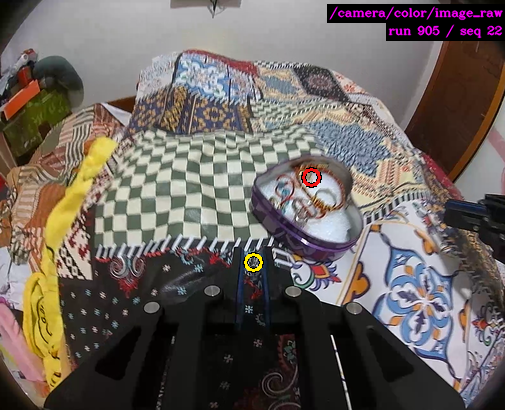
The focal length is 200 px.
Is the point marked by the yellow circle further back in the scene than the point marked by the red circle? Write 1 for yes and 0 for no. 0
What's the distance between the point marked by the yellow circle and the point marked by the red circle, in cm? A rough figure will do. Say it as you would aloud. Ten centimetres.
